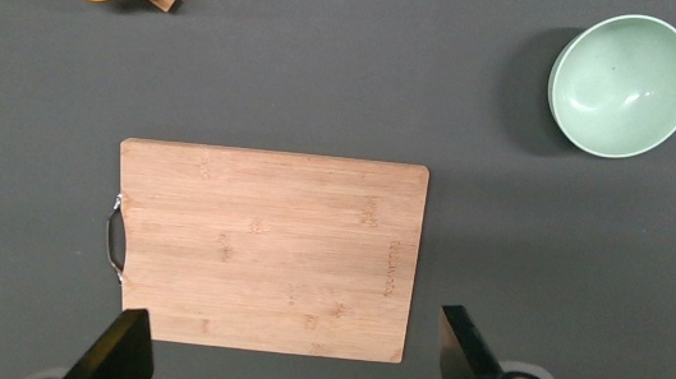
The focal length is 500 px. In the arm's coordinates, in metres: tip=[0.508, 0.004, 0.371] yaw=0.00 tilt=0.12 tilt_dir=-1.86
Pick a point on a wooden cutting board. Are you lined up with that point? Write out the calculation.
Wooden cutting board: at (261, 249)
Spot straight below the gripper: (330, 138)
Error right in the image: about -0.081 m
Error up in the image: about -0.123 m
Image right, in the arm's axes = (cos(yaw), sin(yaw)) = (cos(0.00), sin(0.00)) = (1.000, 0.000)
Image up, in the arm's axes = (-sin(yaw), cos(yaw)) = (0.000, 1.000)
Move = error right * image right + error up * image up = -0.081 * (1.000, 0.000) + (-0.123) * (0.000, 1.000) = (-0.081, -0.123) m
New position = tip + move = (0.508, 0.004) + (-0.081, -0.123) = (0.427, -0.119) m
Distance to move = sqrt((-0.081)^2 + (-0.123)^2) = 0.147 m
Lined up (within 0.02 m)? 0.147 >= 0.02, so no
